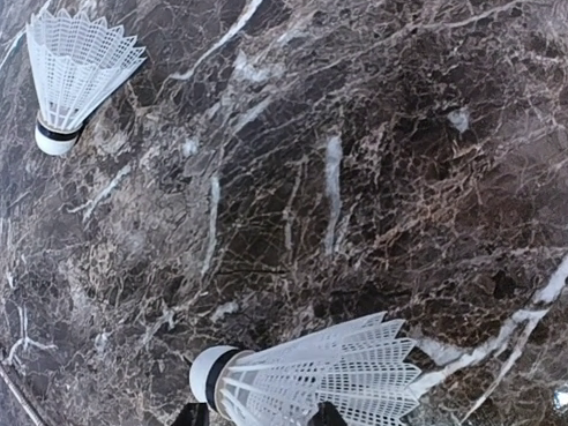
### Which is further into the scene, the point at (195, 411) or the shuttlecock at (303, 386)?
The shuttlecock at (303, 386), I'd say.

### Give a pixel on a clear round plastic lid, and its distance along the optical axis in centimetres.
I don't see any clear round plastic lid in this image.

